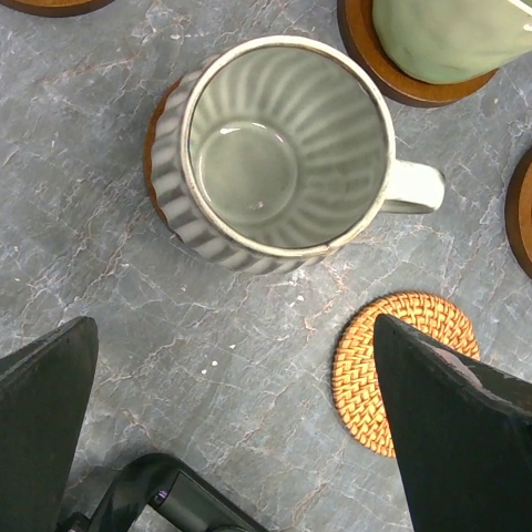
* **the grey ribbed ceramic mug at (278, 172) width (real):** 4.0 inches
